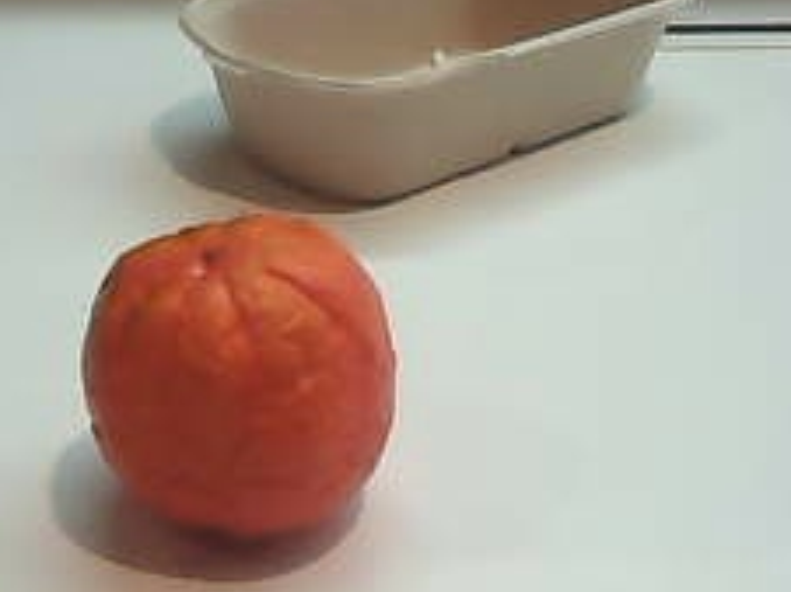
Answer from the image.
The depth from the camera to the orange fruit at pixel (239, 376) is 32.5 cm.
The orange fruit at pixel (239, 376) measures 6.7 cm across.
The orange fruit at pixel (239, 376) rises 7.6 cm from the table.
